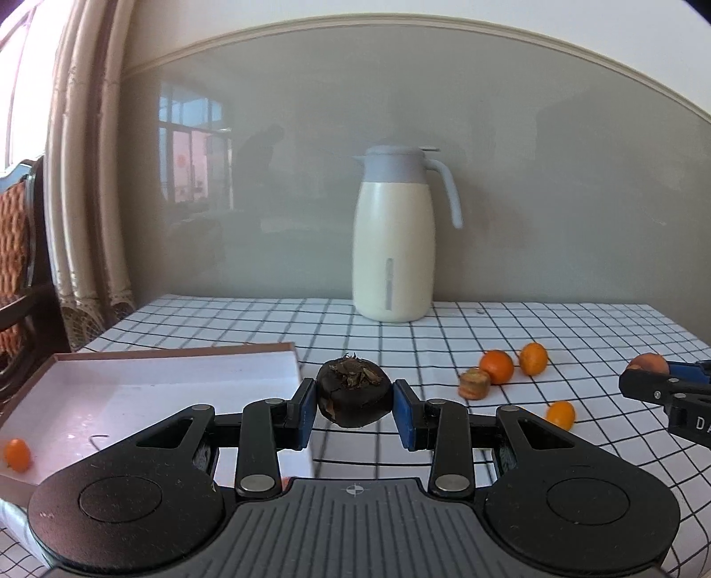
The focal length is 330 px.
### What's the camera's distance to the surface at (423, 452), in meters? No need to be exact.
about 0.27 meters

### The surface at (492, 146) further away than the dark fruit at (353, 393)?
yes

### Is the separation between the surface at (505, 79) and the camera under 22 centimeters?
no

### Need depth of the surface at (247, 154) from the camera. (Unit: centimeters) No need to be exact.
about 57 centimeters

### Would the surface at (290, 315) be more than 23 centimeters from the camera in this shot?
yes

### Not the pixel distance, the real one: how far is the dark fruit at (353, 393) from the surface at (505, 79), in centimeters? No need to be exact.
about 65 centimeters

